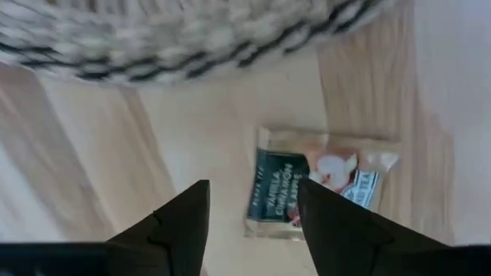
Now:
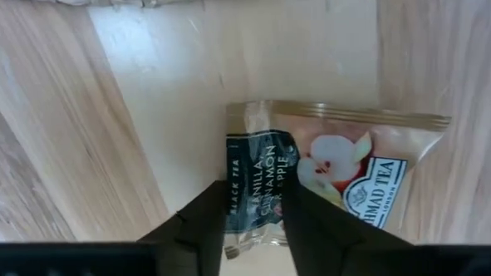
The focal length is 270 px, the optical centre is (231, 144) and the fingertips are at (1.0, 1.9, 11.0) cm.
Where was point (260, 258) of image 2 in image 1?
[270, 244]
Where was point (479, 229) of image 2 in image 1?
[421, 223]
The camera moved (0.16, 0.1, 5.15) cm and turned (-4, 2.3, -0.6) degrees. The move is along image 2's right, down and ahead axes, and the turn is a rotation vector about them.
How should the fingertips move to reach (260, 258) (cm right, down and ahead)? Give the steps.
Match in image 1: (270, 244)
Lens distortion: small
Corrected for the turn = (270, 244) rotated by (4, -2.3, 0.6) degrees = (257, 223)
Parallax in y = 223 − 258 = -35 px
Pixels from centre = 223 − 144 = 79 px
Depth = (focal length × move down − pixels from centre × move ahead) ÷ parallax = (270 × 0.1 − 79 × 5.15) ÷ (-35) = (27 − 406.85) ÷ (-35) = -379.85 ÷ (-35) = 10.9 cm
Right of the camera = (x − centre x) × depth ÷ focal length = (260 − 231) × 10.9 ÷ 270 = 1.2 cm
Down from the camera = (y − centre y) × depth ÷ focal length = (258 − 144) × 10.9 ÷ 270 = 4.6 cm
Offset = (right, down, depth) − fingertips = (1.2, 4.6, 10.9) − (1.0, 1.9, 11.0) = (0.2, 2.7, -0.1) cm
Between the fingers? no
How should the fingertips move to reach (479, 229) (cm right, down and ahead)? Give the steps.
Match in image 1: (421, 223)
Lens distortion: small
Corrected for the turn = (421, 223) rotated by (4, -2.3, 0.6) degrees = (401, 203)
Parallax in x = 401 − 479 = -78 px
Pixels from centre = 401 − 231 = 170 px
Depth = (focal length × move right − pixels from centre × move ahead) ÷ parallax = (270 × 0.16 − 170 × 5.15) ÷ (-78) = (43.2 − 875.5) ÷ (-78) = -832.3 ÷ (-78) = 10.7 cm
Right of the camera ≈ 10.0 cm
Down from the camera ≈ 3.4 cm
Offset = (right, down, depth) − fingertips = (10.0, 3.4, 10.7) − (1.0, 1.9, 11.0) = (9.0, 1.5, -0.3) cm
Between the fingers? no
